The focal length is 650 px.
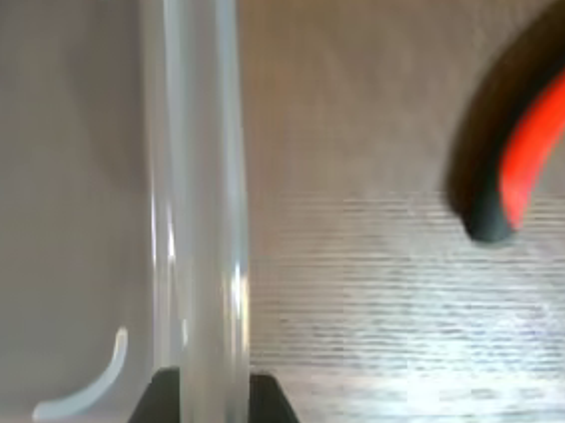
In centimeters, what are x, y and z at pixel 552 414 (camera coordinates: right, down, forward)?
(8.2, 6.2, 21.3)

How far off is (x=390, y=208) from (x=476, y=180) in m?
0.023

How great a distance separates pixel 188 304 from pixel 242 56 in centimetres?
6.8

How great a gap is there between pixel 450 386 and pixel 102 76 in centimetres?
13.6

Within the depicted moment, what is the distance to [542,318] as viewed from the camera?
0.199 m

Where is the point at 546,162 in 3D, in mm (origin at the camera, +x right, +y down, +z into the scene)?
(69, -13, 179)

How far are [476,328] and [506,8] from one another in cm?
9.0

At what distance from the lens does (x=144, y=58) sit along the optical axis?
15.4cm

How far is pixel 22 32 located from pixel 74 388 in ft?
0.322

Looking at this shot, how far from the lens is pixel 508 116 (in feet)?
0.566

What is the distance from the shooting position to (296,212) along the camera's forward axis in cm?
17.4

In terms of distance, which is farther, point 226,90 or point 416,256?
point 416,256

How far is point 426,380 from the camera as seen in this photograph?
20.2 centimetres

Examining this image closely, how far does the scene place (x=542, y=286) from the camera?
0.637 ft

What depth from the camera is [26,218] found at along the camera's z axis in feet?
0.534

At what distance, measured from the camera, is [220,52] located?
16.0cm

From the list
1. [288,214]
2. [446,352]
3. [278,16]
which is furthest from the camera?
[446,352]

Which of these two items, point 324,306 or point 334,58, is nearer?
point 334,58

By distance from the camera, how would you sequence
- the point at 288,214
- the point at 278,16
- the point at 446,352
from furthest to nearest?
the point at 446,352
the point at 288,214
the point at 278,16

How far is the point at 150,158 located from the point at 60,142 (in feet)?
0.075

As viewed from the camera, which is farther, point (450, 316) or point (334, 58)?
point (450, 316)

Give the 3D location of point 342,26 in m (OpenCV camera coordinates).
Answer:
(0.014, -0.045, 0.157)

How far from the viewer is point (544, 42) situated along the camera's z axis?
16.6 cm
